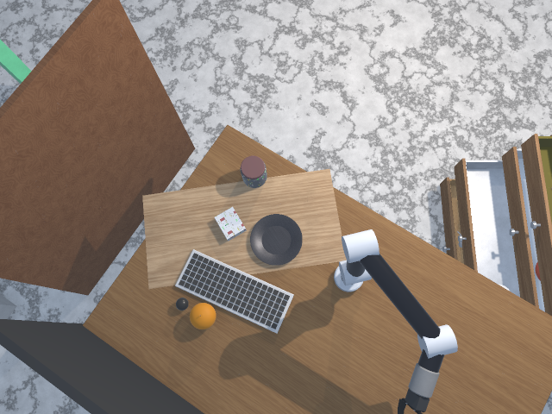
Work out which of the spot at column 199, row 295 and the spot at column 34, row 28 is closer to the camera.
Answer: the spot at column 199, row 295
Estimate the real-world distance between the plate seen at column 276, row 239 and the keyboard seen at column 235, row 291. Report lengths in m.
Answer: 0.21 m
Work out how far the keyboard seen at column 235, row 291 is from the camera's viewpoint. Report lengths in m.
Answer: 1.49 m
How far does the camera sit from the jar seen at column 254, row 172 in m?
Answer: 1.50 m
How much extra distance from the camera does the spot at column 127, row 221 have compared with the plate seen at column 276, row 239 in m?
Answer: 0.54 m
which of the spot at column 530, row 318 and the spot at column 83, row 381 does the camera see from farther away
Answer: the spot at column 530, row 318
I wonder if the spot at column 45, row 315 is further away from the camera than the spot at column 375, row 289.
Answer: yes
